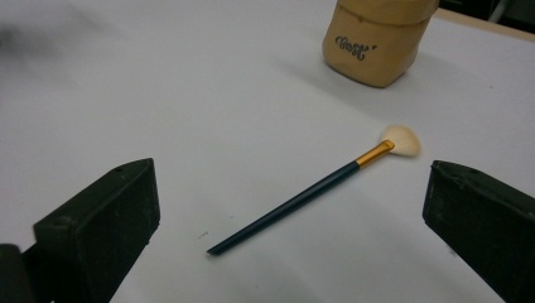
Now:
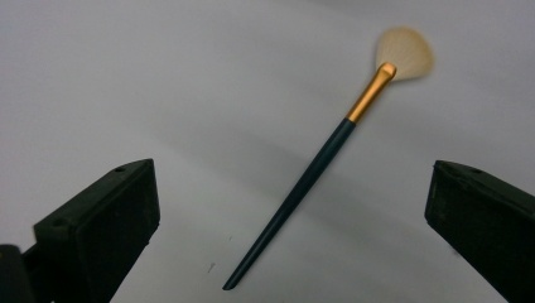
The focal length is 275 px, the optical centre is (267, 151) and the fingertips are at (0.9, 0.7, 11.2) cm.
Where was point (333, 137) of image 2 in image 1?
[342, 169]
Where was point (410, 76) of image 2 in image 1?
[404, 153]
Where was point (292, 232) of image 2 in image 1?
[286, 228]
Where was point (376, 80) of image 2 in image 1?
[379, 147]
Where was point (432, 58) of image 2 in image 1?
[420, 147]
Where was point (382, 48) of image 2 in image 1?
[386, 132]
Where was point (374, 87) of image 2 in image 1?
[377, 150]
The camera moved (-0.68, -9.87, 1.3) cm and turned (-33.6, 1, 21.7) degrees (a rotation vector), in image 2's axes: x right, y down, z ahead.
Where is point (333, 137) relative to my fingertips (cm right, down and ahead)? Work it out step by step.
In image 1: (342, 169)
Lens distortion: small
Corrected for the turn = (342, 169) rotated by (33.6, -1, -21.7) degrees = (317, -39)
Parallax in y = -39 − 137 = -176 px
Pixels from centre = -39 − 151 = -190 px
Depth = (focal length × move down − pixels from centre × move ahead) / parallax = (275 × (-9.87) − (-190) × 1.3) / (-176) = (-2714.25 − (-247)) / (-176) = -2467.25 / (-176) = 14.0 cm
Right of the camera = (x − centre x) × depth / focal length = (333 − 267) × 14.0 / 275 = 3.4 cm
Down from the camera = (y − centre y) × depth / focal length = (137 − 151) × 14.0 / 275 = -0.7 cm
From the fingertips = (right, down, depth) − fingertips = (3.4, -0.7, 14.0) − (0.9, 0.7, 11.2) = (2.5, -1.4, 2.8) cm
Between the fingers? no
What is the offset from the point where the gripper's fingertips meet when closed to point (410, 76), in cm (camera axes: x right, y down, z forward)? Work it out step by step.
In image 1: (404, 153)
Lens distortion: small
Corrected for the turn = (404, 153) rotated by (33.6, -1, -21.7) degrees = (386, -94)
Parallax in y = -94 − 76 = -170 px
Pixels from centre = -94 − 151 = -245 px
Depth = (focal length × move down − pixels from centre × move ahead) / parallax = (275 × (-9.87) − (-245) × 1.3) / (-170) = (-2714.25 − (-318.5)) / (-170) = -2395.75 / (-170) = 14.1 cm
Right of the camera = (x − centre x) × depth / focal length = (410 − 267) × 14.1 / 275 = 7.3 cm
Down from the camera = (y − centre y) × depth / focal length = (76 − 151) × 14.1 / 275 = -3.8 cm
From the fingertips = (right, down, depth) − fingertips = (7.3, -3.8, 14.1) − (0.9, 0.7, 11.2) = (6.4, -4.5, 2.9) cm
Between the fingers? no
